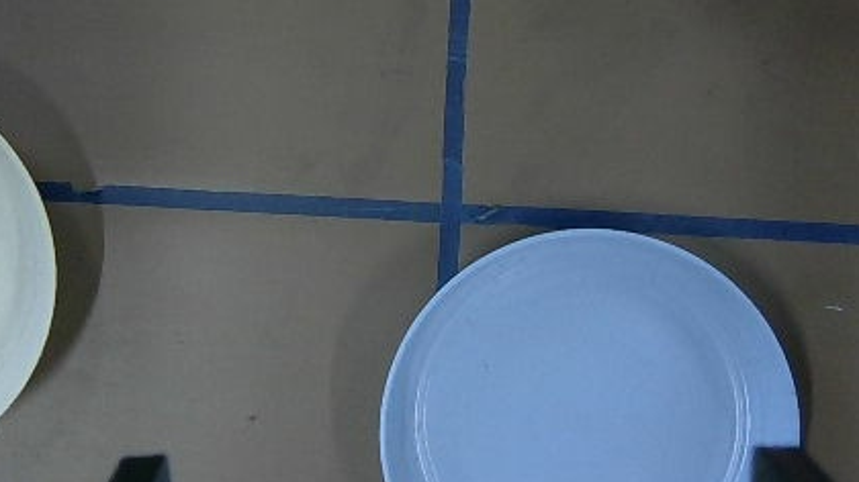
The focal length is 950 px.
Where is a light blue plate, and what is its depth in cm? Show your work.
Position in the image: (588, 387)
Opposite edges: (381, 425), (798, 425)
Size in the image = 798 - 381 = 417 px
Physical size ≈ 20.2 cm
Distance from the camera = focal length · physical size / size in the image = 950 · 20.2 / 417 = 46.0 cm
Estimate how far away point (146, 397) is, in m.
0.486
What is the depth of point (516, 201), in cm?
47.9
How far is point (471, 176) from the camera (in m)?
0.479
